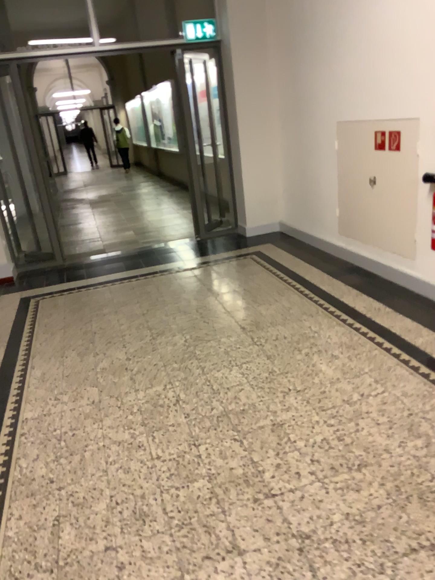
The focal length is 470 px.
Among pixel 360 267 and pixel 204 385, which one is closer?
pixel 204 385

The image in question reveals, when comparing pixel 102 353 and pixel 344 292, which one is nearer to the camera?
pixel 102 353

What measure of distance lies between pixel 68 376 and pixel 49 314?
1.17 meters

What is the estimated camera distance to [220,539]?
1.66 meters

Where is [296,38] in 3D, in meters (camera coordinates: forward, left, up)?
(4.56, -0.77, 2.36)

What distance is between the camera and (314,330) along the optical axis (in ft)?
10.2

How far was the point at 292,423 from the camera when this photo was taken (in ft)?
7.29

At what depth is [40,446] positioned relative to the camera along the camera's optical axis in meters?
2.29

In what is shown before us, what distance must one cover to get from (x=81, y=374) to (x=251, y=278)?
186 centimetres

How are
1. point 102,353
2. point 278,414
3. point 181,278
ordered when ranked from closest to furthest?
point 278,414 < point 102,353 < point 181,278

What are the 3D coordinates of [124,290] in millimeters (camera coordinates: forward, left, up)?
(4320, 836, -58)

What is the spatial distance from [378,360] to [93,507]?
167cm

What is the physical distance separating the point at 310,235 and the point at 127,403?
306 centimetres

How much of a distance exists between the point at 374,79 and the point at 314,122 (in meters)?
0.97

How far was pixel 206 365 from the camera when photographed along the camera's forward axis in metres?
2.85

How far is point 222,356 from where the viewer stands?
9.64 ft

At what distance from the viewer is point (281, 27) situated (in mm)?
4855

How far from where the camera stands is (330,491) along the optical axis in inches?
71.3

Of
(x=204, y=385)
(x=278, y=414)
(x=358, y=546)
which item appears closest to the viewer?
(x=358, y=546)

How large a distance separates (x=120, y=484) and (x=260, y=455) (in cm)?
60

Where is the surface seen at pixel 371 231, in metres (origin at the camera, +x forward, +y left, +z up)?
(3.94, -1.29, 0.44)

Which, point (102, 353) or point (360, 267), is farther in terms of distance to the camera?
point (360, 267)

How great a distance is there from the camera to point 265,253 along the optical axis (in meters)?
4.96
